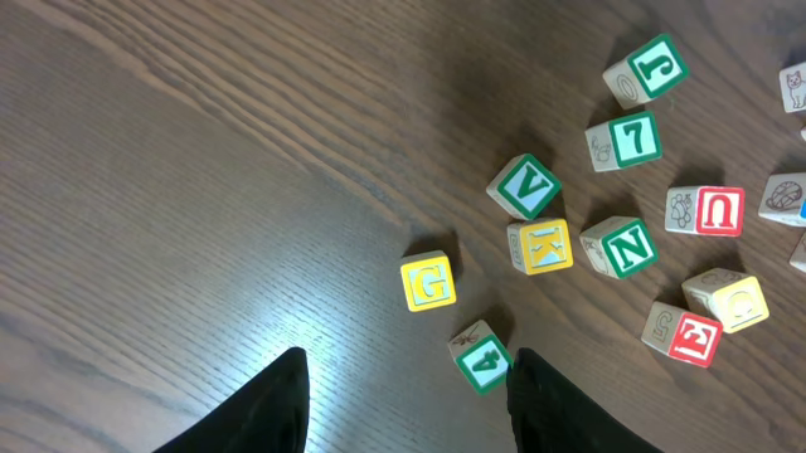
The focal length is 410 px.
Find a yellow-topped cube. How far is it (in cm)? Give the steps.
Position in the image: (426, 274)
Opposite edges: (422, 254), (433, 307)
Apparent span = sqrt((433 - 422)^2 + (307 - 254)^2) = 54 px
Actual span: about 3.3 cm
Depth = focal length * actual span / apparent span = 410 * 3.3 / 54 = 25.1 cm
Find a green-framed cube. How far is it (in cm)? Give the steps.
Position in the image: (524, 186)
Opposite edges: (503, 168), (545, 206)
Apparent span = sqrt((545 - 503)^2 + (206 - 168)^2) = 57 px
Actual span: about 3.5 cm
Depth = focal length * actual span / apparent span = 410 * 3.5 / 57 = 25.2 cm
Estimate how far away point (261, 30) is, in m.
0.27
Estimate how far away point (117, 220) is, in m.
0.27
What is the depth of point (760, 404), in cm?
29.4
